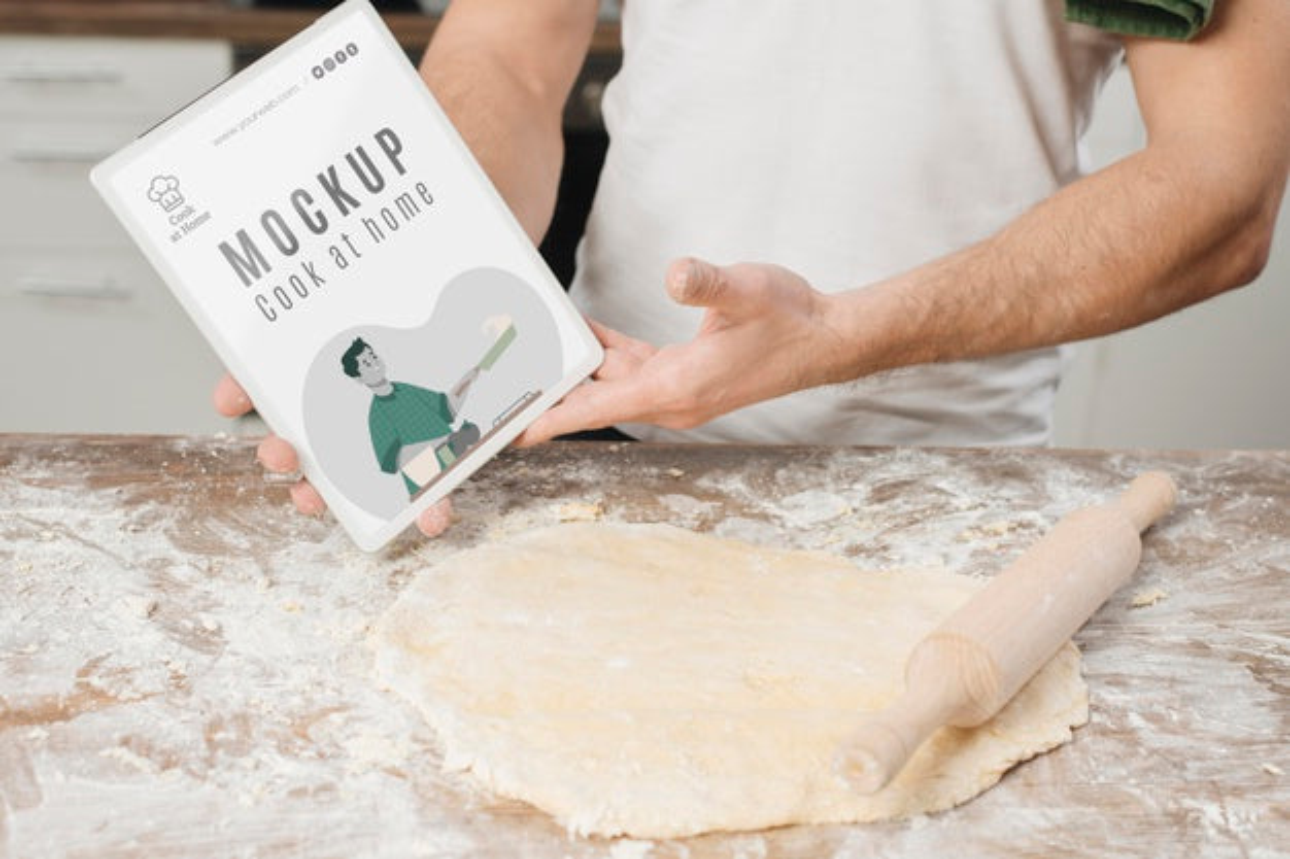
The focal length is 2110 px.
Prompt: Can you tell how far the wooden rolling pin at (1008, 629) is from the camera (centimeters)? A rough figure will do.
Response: 105 centimeters from the camera.

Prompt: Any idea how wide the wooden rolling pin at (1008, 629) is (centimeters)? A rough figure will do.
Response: Around 5 centimeters across.

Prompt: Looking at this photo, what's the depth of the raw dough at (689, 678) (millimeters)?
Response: Around 1092 millimeters.

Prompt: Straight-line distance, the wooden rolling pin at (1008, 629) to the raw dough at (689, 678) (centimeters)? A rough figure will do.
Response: Somewhere around 17 centimeters.

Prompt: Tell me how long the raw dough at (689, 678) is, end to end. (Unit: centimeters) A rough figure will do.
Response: Maybe 37 centimeters.

